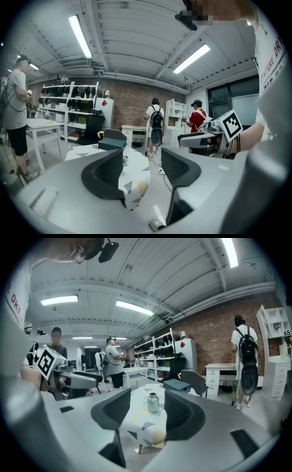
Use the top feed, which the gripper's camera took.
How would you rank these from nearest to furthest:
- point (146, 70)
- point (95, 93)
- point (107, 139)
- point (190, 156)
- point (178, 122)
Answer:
1. point (190, 156)
2. point (107, 139)
3. point (95, 93)
4. point (146, 70)
5. point (178, 122)

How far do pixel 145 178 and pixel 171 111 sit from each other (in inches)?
111.51

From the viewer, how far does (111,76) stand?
233.8 centimetres

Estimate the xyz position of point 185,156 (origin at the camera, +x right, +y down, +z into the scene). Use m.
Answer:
(0.045, 0.045, 0.061)

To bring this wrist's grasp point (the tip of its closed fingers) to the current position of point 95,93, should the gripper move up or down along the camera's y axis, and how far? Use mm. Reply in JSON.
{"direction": "up", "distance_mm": 687}

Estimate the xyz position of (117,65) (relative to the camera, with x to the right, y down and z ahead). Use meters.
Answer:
(-1.037, -1.932, 2.234)

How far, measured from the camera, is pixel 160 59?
1.878m

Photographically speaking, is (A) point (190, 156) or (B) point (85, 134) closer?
(A) point (190, 156)

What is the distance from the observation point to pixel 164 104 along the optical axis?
3131 mm

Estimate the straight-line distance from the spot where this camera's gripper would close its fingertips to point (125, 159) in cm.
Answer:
44.4

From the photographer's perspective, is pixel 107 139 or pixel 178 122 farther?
pixel 178 122

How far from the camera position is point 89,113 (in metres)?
1.655

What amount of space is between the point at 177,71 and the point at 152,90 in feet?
4.518

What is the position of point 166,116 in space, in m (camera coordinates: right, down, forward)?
(0.982, 0.051, 2.892)

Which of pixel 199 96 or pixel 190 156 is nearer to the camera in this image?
pixel 190 156

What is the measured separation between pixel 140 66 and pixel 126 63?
544 mm

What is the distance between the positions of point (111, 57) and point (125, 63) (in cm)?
54.4

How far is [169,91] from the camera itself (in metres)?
3.227

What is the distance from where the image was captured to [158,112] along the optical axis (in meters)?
1.739

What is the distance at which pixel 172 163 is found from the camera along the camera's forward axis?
0.070 meters

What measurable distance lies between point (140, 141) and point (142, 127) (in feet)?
1.907

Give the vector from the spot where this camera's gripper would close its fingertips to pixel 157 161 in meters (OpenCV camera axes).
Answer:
(0.350, 1.179, 1.488)

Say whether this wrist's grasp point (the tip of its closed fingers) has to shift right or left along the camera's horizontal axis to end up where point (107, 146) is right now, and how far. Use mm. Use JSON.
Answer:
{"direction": "left", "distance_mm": 341}

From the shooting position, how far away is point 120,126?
2602mm

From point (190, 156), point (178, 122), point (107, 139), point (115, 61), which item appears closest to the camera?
point (190, 156)

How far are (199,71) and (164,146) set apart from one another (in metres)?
3.402

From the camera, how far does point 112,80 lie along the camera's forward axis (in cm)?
256.5
